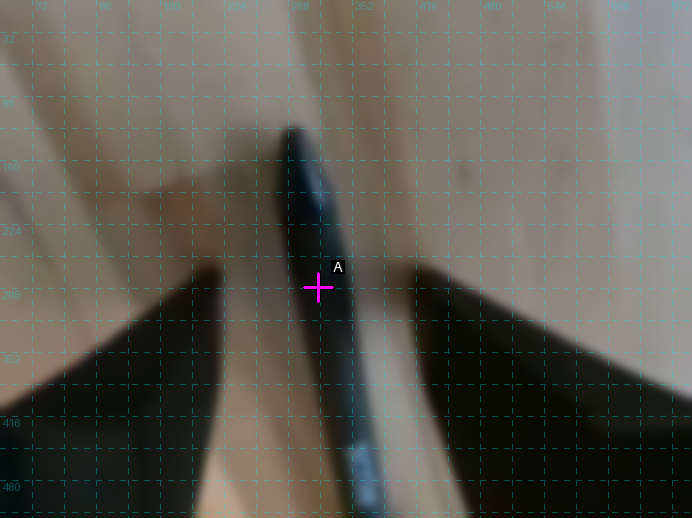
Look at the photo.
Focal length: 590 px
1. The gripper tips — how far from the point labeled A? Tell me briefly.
0.9 cm from the fingertips.
